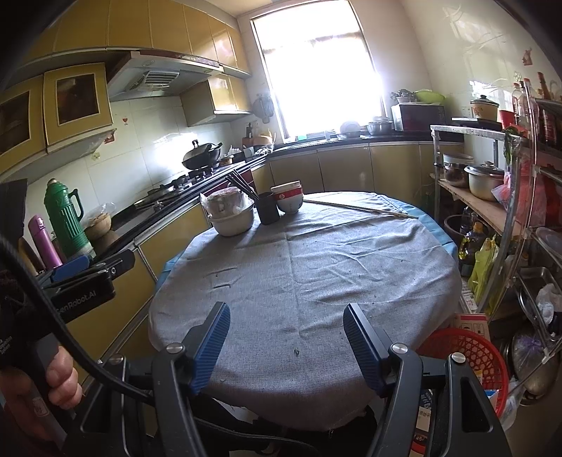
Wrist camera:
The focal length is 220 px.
(1) Please tell me the depth of the surface at column 444, row 243 as seen from the camera. [cm] Use a full sentence.
Solution: The scene depth at the surface at column 444, row 243 is 43.5cm.
(2) Locate the table and estimate the distance from the camera (cm).
Solution: column 351, row 281, 42.0cm
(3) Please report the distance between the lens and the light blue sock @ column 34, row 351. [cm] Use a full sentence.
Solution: I don't see any light blue sock in this image.
